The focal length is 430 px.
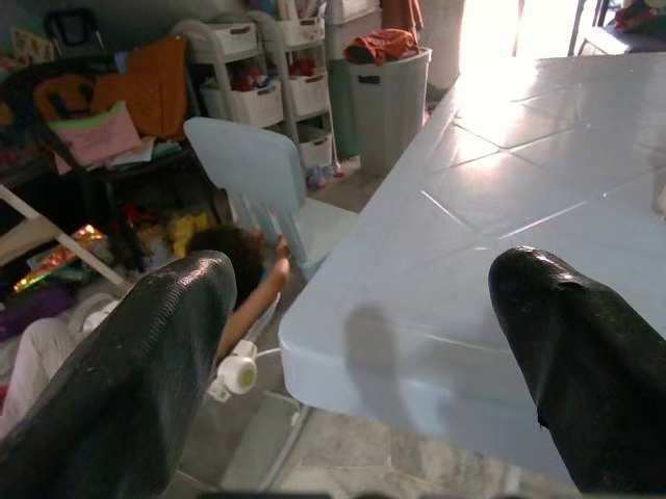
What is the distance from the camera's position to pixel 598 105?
0.501 metres

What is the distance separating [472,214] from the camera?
30.8 cm

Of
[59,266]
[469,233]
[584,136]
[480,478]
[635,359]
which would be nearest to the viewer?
[635,359]

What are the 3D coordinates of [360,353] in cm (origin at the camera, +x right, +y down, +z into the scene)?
(1.2, 5.2, 20.8)

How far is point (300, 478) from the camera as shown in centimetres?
87.1

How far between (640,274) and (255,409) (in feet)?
3.040

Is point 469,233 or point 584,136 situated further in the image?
point 584,136

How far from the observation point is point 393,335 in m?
0.217

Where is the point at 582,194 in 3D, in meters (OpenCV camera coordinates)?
(0.187, -0.041, 0.318)

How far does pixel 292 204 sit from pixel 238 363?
334 millimetres

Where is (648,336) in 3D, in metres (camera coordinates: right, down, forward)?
(0.049, 0.014, 0.066)

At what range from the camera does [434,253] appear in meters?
0.272

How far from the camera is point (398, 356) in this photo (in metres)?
0.205

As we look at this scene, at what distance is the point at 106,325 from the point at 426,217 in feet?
0.876

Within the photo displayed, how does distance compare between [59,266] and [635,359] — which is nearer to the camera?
[635,359]

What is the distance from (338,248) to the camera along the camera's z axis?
28.4 centimetres

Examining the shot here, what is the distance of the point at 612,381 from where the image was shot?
0.064 m

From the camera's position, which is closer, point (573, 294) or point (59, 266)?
point (573, 294)

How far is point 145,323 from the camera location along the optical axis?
6.6 centimetres

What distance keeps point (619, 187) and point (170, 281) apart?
355mm

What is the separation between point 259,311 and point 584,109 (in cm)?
64.6

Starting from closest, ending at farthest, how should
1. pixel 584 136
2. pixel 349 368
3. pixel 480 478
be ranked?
pixel 349 368
pixel 584 136
pixel 480 478

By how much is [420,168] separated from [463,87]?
0.971ft
